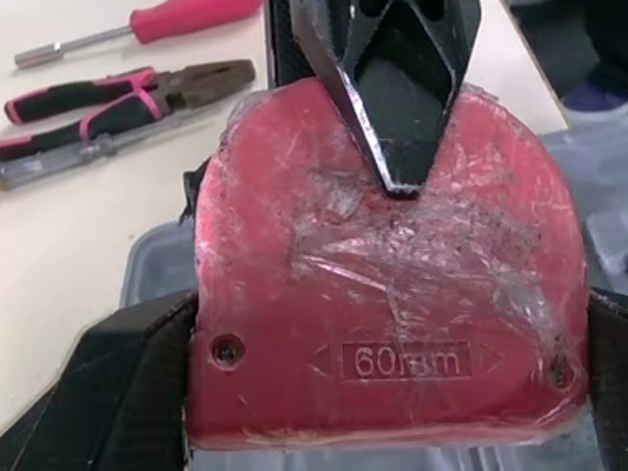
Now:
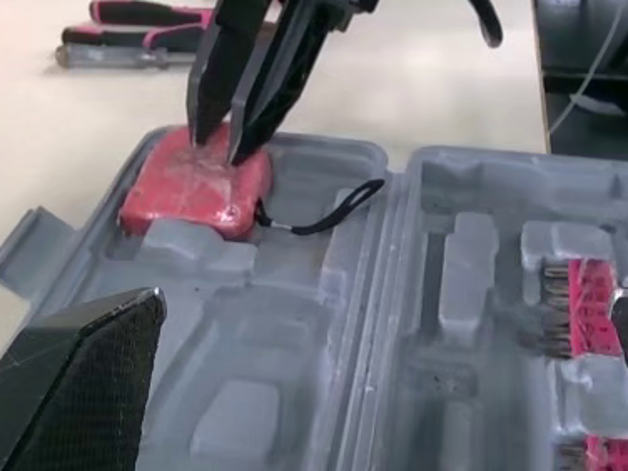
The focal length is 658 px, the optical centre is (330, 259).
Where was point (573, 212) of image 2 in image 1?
[626, 181]
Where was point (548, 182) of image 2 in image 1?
[591, 158]
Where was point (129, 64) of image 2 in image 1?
[74, 163]
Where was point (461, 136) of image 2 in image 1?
hidden
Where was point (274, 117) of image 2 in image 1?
hidden
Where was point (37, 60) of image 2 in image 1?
out of view
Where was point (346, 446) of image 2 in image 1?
out of view
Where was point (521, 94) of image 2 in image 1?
[507, 54]
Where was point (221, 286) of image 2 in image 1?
hidden
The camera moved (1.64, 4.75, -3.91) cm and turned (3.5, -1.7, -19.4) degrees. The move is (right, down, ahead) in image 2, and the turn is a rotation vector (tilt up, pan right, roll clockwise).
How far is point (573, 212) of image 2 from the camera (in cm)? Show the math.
Match in image 1: (626, 181)
Lens distortion: small
With the camera's turn undone = (626, 181) rotated by (-3.5, 1.7, 19.4) degrees = (652, 327)
Disparity in y = 327 - 212 = 115 px
Pixels from centre = 327 - 259 = 68 px
Depth = (focal length · move down - pixels from centre · move ahead) / disparity = (658 · 4.75 - 68 · (-3.91)) / 115 = (3125.5 - (-265.88)) / 115 = 3391.38 / 115 = 29.5 cm
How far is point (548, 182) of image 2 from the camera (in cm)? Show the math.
Match in image 1: (591, 158)
Lens distortion: small
With the camera's turn undone = (591, 158) rotated by (-3.5, 1.7, 19.4) degrees = (625, 293)
Disparity in y = 293 - 182 = 111 px
Pixels from centre = 293 - 259 = 34 px
Depth = (focal length · move down - pixels from centre · move ahead) / disparity = (658 · 4.75 - 34 · (-3.91)) / 111 = (3125.5 - (-132.94)) / 111 = 3258.44 / 111 = 29.4 cm
